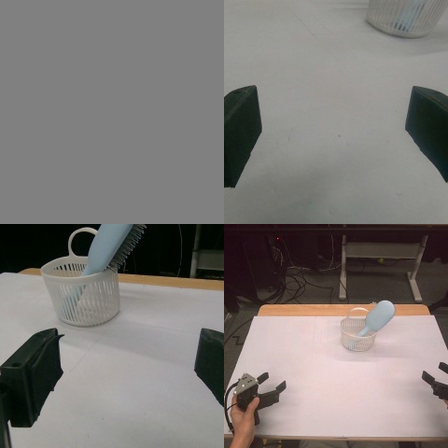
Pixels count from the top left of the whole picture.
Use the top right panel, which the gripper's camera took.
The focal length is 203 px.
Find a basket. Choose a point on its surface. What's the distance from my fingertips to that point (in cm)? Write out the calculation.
Where the fingertips would meet: at (332, 103), depth ≈ 10.8 cm
Basket: at (407, 17), depth ≈ 30.9 cm
Forward = object depth - fingertip depth = 30.9 - 10.8 = 20.1 cm
Right of the fingertips ≈ 12.3 cm
Down from the fingertips ≈ -14.1 cm
Straight-line distance = √(forward² + right² + down²) = √(20.1² + 12.3² + (-14.1)²) = 27.5 cm
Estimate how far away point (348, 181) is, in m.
0.14
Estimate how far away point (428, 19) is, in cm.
32.1
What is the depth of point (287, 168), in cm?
14.3
